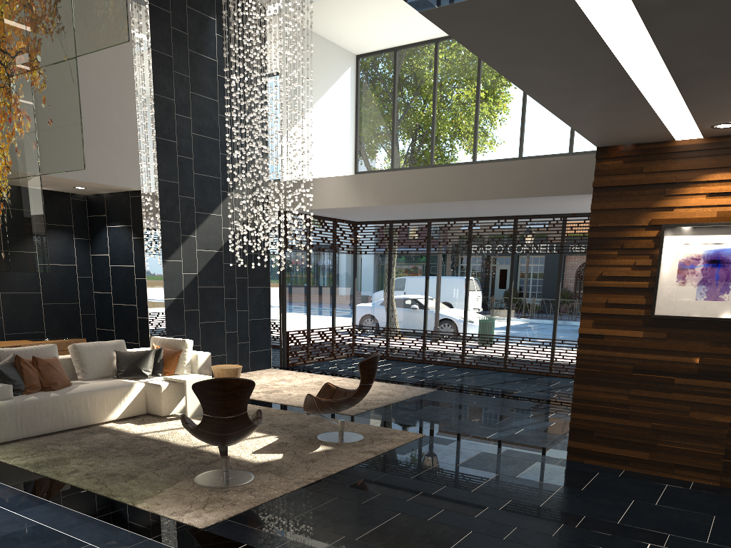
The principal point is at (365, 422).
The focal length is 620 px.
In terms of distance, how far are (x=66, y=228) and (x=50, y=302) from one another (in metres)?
1.12

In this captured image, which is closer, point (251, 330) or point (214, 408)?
point (214, 408)

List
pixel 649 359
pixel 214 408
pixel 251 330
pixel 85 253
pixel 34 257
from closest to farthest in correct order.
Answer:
1. pixel 34 257
2. pixel 214 408
3. pixel 649 359
4. pixel 85 253
5. pixel 251 330

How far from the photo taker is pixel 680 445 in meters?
5.35

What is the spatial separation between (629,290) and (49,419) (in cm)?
575

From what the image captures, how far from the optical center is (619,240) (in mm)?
5325

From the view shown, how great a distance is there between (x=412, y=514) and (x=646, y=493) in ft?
6.67

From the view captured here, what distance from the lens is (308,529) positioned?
4.16 meters

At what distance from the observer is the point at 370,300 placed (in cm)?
1298

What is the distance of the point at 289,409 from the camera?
7.89 m

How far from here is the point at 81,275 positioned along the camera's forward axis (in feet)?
30.7

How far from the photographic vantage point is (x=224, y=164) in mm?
9746

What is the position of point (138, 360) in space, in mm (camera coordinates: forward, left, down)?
(7439, 2748, -739)

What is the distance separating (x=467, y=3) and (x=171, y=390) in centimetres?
558

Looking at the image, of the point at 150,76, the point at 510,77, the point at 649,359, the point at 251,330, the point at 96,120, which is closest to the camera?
the point at 510,77

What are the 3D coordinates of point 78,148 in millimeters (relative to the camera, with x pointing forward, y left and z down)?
(3432, 1598, -1527)

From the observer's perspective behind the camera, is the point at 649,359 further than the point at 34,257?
Yes

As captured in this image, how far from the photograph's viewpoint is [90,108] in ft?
25.6

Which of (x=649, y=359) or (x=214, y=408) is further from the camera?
(x=649, y=359)

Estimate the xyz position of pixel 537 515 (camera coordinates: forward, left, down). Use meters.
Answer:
(4.50, -1.26, 0.69)

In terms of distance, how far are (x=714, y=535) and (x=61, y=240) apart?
9071 mm

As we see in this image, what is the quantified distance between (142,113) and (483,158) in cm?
588

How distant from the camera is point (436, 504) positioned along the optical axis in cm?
469
